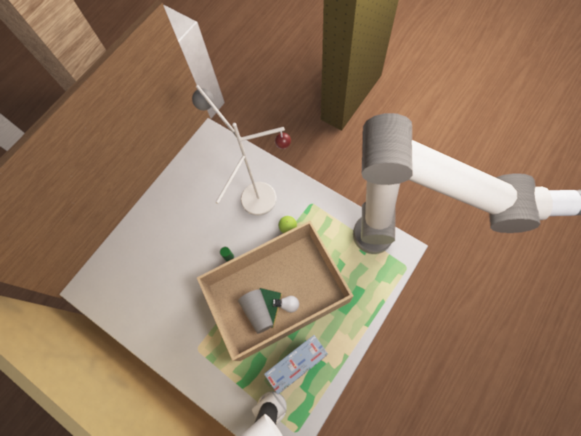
Prompt: At what distance from the camera does the bulb seen at x=287, y=304 appear? Tell me briefly.
Response: Roughly 1.23 m.

Prompt: How far is the box seen at x=295, y=364 from the bulb seen at x=287, y=304? Tell me briefly.
Response: It's about 0.24 m.

Prompt: Is the surface at x=433, y=36 located more distant from the camera compared to the cup seen at x=256, y=310? Return a boolean.
Response: True

Prompt: Find the distance between the ball seen at x=282, y=141 and the camera. Tell me briefly.
Response: The camera is 1.07 m from the ball seen at x=282, y=141.

Prompt: In this picture, how far from the camera is the box seen at x=295, y=364? Tell me briefly.
Response: Estimated at 1.02 m.

Prompt: What's the range from the camera to the surface at x=218, y=141? Tell me briefly.
Response: About 1.50 m.

